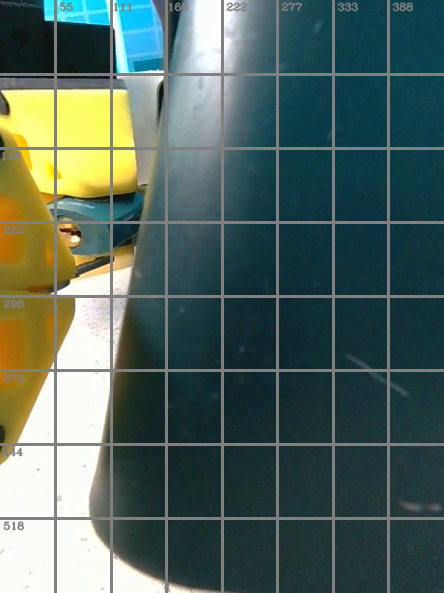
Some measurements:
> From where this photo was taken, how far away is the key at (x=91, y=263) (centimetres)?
13.2 cm
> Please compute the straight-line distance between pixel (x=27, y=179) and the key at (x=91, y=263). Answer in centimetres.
6.4 cm
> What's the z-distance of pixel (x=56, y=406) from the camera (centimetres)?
22.3 cm
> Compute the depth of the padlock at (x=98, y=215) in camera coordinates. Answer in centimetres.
10.6 cm
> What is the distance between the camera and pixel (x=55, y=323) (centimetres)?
8.0 cm
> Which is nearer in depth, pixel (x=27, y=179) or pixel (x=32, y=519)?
Pixel (x=27, y=179)
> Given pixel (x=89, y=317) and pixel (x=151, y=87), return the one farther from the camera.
Pixel (x=89, y=317)
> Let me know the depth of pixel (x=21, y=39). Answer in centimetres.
14.7 cm
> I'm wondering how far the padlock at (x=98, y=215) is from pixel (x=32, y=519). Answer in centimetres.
11.3 cm
